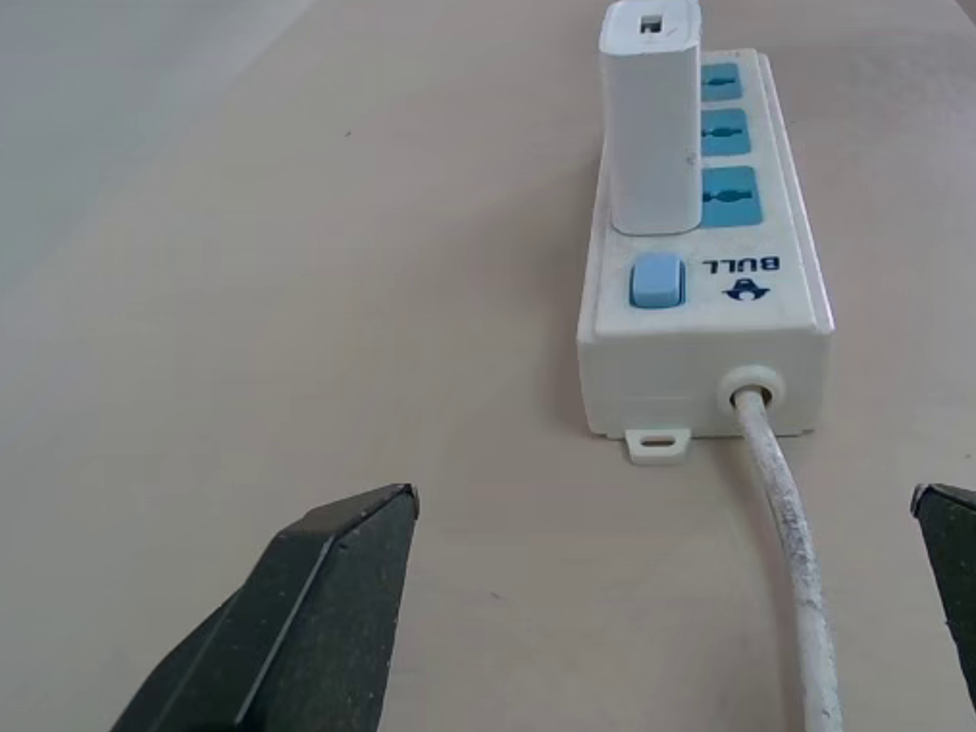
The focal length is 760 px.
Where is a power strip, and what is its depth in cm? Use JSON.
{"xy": [695, 316], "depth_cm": 16.7}
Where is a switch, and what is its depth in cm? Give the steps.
Pixel: (657, 280)
Endpoints: (632, 281), (684, 281)
Span in the image = 684 - 632 = 52 px
True span ≈ 1.2 cm
Distance = focal length × true span / span in the image = 760 × 1.2 / 52 = 17.5 cm
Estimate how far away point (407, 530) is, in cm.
9.9
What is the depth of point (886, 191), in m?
0.256
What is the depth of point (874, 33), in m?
0.351
